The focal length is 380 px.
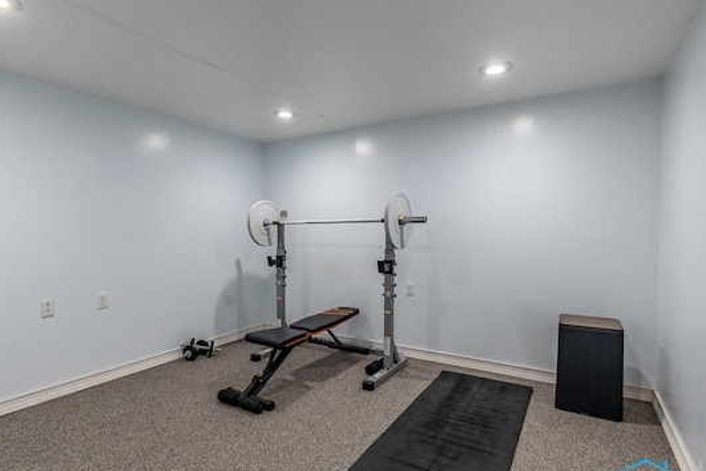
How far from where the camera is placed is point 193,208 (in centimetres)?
384

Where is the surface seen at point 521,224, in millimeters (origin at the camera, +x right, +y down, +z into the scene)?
(1407, -93, 3300)

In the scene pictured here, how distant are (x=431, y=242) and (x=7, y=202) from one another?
10.9ft

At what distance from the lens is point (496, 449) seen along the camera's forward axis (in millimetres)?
2209

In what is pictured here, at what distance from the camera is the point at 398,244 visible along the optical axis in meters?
3.33

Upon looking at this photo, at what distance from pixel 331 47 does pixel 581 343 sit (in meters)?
2.49

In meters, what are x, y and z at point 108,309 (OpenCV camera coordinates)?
(-2.04, 0.62, 3.10)

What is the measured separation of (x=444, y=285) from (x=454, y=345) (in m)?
0.56

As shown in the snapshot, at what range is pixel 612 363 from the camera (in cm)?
255

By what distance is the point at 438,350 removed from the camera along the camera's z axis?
3684 millimetres

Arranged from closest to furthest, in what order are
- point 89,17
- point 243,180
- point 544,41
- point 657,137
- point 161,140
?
point 89,17, point 544,41, point 657,137, point 161,140, point 243,180

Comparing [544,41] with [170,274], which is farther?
[170,274]

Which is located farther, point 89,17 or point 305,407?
point 305,407

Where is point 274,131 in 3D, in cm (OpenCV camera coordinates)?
(-87, -114, 418)

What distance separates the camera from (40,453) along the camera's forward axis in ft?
6.72

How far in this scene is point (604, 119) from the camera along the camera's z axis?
301 cm

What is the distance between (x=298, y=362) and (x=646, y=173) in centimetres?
320

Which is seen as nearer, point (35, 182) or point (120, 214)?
point (35, 182)

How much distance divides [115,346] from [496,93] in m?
3.75

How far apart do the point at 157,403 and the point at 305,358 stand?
4.62 feet

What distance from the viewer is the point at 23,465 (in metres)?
1.94

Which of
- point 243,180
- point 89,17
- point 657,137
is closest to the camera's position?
point 89,17

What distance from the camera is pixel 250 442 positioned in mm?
2214
